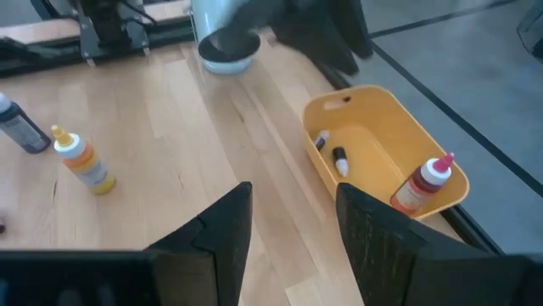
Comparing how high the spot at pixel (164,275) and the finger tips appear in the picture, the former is lower.
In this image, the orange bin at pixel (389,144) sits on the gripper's right.
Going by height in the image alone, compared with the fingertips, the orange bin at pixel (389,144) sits higher.
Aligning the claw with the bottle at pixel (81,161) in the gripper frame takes 238 mm left and 69 mm down.
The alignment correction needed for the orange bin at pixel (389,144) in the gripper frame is 170 mm right and 83 mm down.
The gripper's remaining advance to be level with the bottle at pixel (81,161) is 207 mm.
